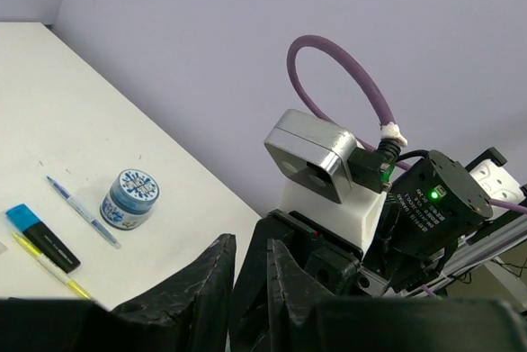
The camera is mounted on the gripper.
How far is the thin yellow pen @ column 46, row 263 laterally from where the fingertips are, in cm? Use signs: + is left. 25.8
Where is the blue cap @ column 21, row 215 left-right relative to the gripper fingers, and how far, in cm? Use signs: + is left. 29.6
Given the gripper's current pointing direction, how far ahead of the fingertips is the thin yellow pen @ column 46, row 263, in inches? 5.2
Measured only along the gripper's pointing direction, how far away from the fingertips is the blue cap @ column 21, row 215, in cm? 18.2
